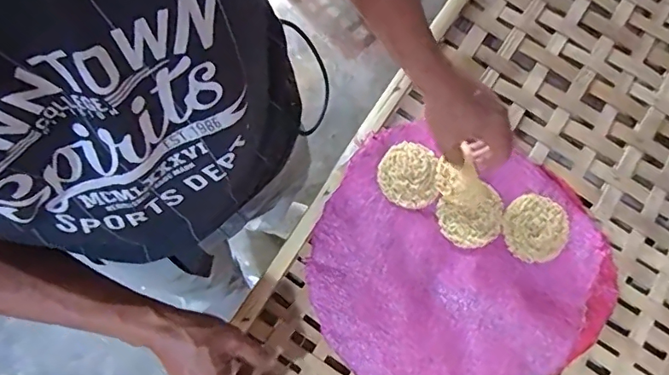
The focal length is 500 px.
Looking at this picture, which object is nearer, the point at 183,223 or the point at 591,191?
the point at 183,223

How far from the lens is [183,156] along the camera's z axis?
357mm

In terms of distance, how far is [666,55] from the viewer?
2.162 feet

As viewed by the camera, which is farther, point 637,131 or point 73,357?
point 73,357

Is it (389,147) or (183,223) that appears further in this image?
(389,147)

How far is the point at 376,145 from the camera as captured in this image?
62.9cm

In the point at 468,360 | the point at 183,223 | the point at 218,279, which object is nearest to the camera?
the point at 183,223

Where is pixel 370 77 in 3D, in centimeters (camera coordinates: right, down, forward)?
(10.0, -30.6, 138.7)

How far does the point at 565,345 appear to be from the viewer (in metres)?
0.565

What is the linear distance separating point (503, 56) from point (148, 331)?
1.784ft

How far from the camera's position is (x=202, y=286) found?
0.796 m

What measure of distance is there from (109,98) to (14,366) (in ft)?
4.141

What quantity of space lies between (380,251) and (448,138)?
0.163 m

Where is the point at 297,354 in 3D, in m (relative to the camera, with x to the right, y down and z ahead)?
(-0.043, 0.196, 0.587)

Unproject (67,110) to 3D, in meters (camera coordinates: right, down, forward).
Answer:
(-0.147, -0.043, 0.276)

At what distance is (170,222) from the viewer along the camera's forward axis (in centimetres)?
41.8

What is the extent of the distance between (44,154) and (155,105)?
0.069m

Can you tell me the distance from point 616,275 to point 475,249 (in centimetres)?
17.5

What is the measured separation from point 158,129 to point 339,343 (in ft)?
1.209

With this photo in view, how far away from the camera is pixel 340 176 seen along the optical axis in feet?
2.037

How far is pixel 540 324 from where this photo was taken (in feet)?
1.872

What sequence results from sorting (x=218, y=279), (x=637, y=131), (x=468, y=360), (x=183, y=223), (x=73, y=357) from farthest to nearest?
(x=73, y=357), (x=218, y=279), (x=637, y=131), (x=468, y=360), (x=183, y=223)

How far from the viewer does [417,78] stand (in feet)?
1.653
